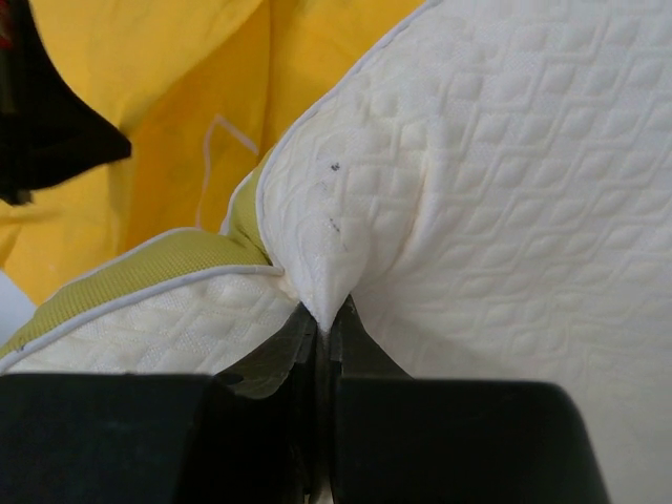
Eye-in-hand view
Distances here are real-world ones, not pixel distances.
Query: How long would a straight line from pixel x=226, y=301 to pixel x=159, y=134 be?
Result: 29.5 cm
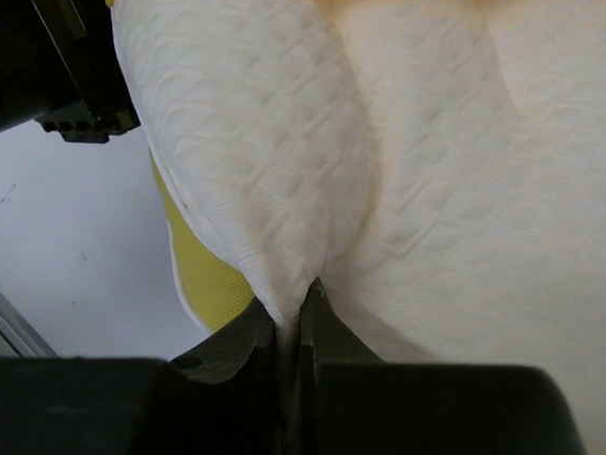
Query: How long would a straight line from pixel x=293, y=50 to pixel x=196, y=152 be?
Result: 6.0 cm
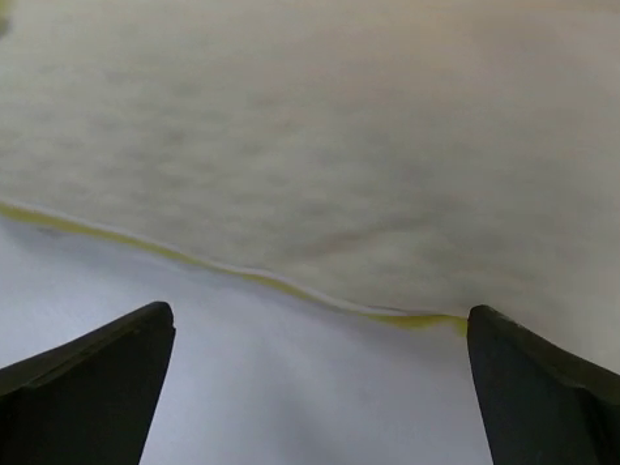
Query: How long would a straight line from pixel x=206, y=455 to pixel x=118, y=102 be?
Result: 19.7 cm
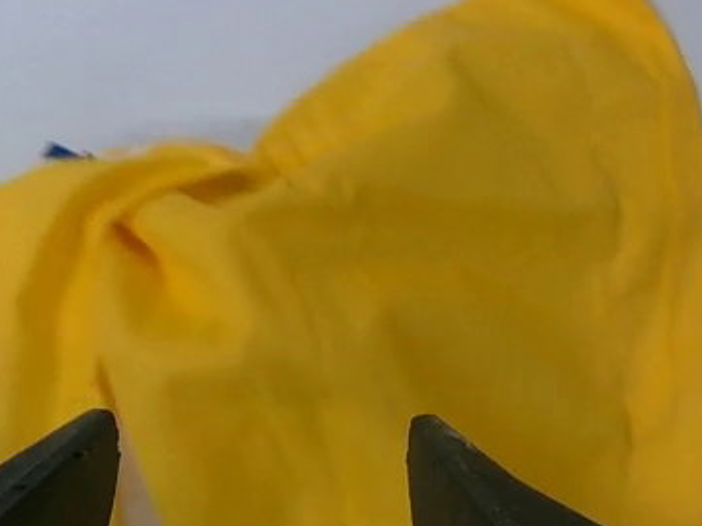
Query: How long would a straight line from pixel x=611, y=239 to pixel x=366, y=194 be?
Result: 10.0 cm
